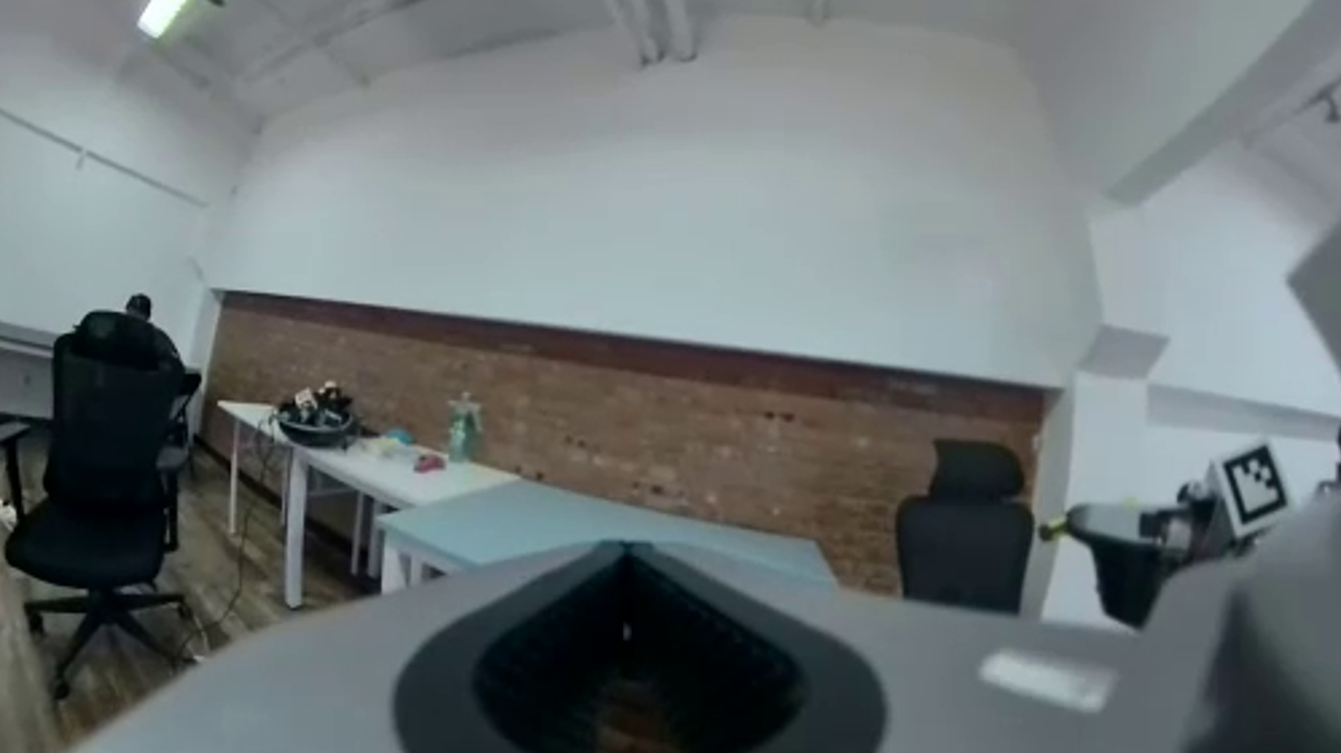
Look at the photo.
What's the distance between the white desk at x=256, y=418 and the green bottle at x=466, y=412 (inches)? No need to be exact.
roughly 44 in
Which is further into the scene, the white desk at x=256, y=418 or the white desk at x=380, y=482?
the white desk at x=256, y=418
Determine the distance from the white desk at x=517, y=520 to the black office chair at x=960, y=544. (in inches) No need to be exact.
roughly 49 in
